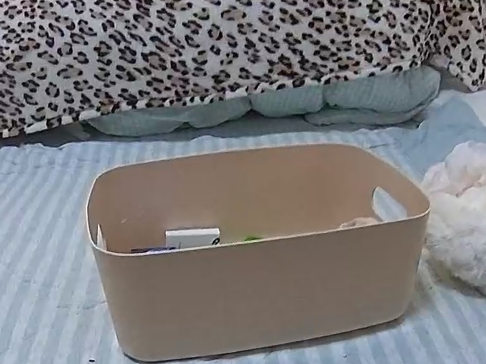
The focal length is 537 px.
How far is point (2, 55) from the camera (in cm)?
84.1
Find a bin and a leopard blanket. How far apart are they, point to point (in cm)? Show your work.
Bin: pixel (259, 279), depth ≈ 40.5 cm
Leopard blanket: pixel (145, 22), depth ≈ 83.0 cm
Difference across the image ≈ 42.7 cm
Depth difference = 83.0 − 40.5 = 42.5 cm
Total distance = √(difference across the image² + depth difference²) = √(42.7² + 42.5²) = 60.2 cm
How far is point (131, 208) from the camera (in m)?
0.56
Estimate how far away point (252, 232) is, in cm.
60.1
